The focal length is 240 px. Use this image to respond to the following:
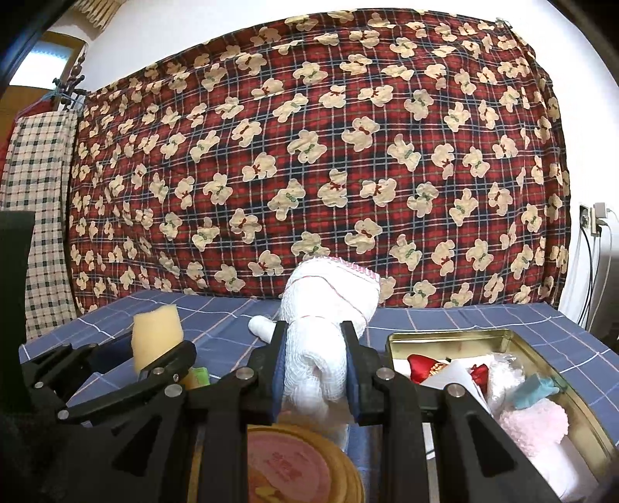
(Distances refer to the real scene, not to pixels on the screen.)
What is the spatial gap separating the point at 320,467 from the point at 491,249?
548mm

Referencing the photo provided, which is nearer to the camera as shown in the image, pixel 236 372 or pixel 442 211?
pixel 236 372

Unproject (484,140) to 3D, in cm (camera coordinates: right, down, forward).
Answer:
(39.8, -29.1, 38.3)

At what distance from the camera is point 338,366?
0.092 meters

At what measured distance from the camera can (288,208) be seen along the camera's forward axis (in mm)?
464

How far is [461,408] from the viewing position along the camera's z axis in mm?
55

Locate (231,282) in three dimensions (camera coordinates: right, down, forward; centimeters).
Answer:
(-18.8, 3.7, 52.9)

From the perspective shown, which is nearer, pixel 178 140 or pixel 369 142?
pixel 369 142

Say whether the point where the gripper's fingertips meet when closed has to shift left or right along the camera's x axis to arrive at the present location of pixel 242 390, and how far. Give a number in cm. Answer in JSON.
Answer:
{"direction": "left", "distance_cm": 2.5}

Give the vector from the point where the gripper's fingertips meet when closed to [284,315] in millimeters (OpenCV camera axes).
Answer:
(-17, -9, -1)

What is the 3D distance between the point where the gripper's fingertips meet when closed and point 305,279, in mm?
30

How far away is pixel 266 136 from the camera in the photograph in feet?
1.414

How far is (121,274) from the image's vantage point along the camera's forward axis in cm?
61.0

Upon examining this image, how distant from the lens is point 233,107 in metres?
0.445

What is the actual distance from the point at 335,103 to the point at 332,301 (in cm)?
45.0

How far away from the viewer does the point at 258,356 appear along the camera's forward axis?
9.2cm

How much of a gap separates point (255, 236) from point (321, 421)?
433 mm

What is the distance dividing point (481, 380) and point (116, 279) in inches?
37.75

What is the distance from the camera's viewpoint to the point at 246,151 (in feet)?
1.455

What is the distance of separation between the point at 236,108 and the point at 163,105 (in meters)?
0.260

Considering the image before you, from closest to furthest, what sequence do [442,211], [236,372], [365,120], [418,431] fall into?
[418,431]
[236,372]
[365,120]
[442,211]

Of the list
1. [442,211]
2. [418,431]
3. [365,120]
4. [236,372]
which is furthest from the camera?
[442,211]

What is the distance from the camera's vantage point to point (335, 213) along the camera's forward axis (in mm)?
460

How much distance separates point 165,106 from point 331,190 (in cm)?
54.4

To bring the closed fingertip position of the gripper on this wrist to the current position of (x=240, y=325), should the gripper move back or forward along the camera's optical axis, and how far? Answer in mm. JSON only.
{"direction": "forward", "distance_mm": 281}

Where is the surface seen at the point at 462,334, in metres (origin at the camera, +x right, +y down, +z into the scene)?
(0.203, 0.092, 0.266)

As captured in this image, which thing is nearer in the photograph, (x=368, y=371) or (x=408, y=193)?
(x=368, y=371)
